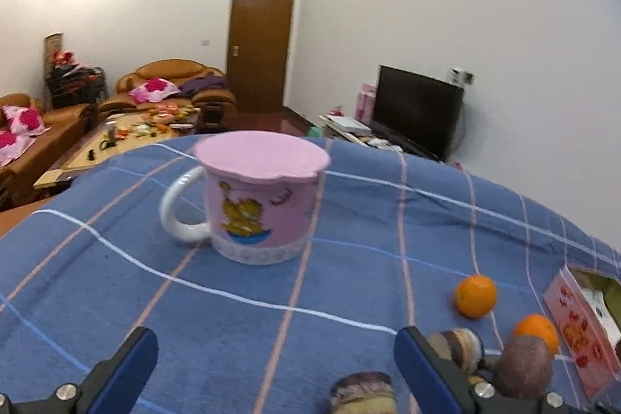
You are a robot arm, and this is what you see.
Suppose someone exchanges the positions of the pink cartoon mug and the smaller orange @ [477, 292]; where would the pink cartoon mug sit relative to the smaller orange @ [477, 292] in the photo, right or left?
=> right
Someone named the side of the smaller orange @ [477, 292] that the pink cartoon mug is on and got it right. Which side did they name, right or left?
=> left
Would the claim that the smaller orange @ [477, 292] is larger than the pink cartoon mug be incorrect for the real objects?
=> yes
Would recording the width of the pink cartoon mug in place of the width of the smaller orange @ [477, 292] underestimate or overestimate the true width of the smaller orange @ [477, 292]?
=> overestimate
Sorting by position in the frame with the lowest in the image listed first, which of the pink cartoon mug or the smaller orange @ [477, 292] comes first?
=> the smaller orange
